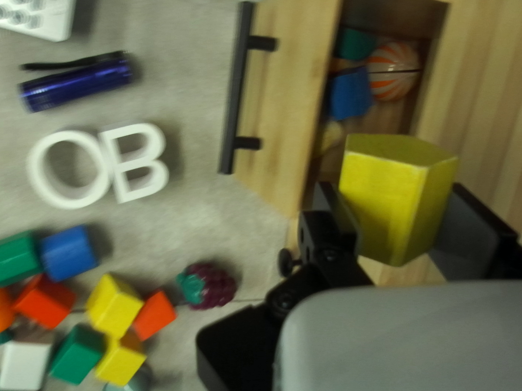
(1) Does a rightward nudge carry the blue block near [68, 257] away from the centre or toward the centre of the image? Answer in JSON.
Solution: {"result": "toward the centre"}
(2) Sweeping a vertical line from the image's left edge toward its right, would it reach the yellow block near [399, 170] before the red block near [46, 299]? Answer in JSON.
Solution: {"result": "no"}
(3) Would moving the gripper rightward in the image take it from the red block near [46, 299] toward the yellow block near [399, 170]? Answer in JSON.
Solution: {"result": "yes"}
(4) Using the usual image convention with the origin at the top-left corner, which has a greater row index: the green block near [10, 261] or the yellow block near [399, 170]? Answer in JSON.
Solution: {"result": "the green block"}
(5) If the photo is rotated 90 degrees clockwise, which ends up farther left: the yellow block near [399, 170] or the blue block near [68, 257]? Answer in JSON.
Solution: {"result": "the blue block"}
